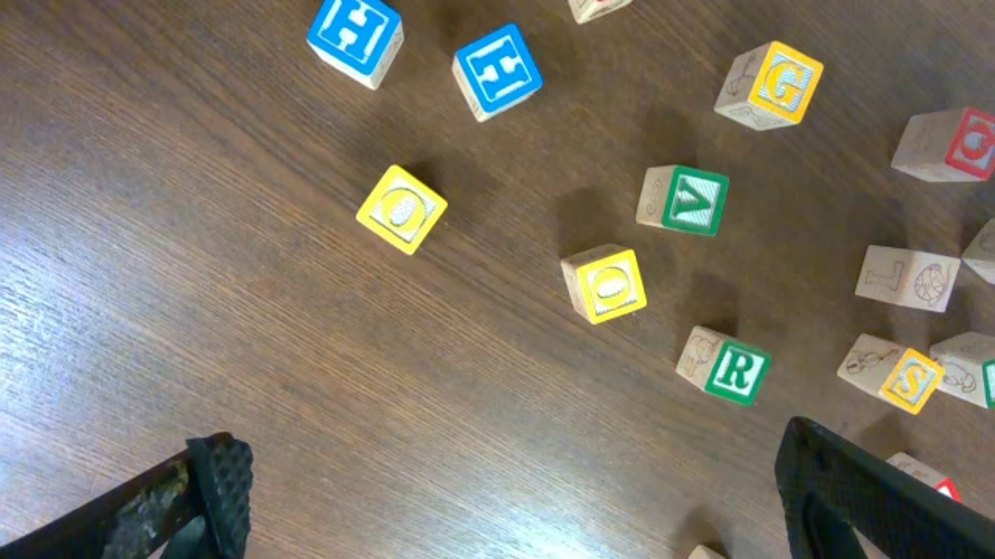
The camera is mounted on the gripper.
If you extend the line from the yellow block seen at (401, 208) through the wooden letter block seen at (944, 154) beyond the wooden letter block seen at (944, 154), does it keep heading left or right horizontally?
A) left
B) right
B) right
If some code reports x(the wooden letter block seen at (944, 154)) > x(the yellow block seen at (401, 208)) for this photo, which way across the image, right or left, does its x-axis run?
A) right
B) left
A) right
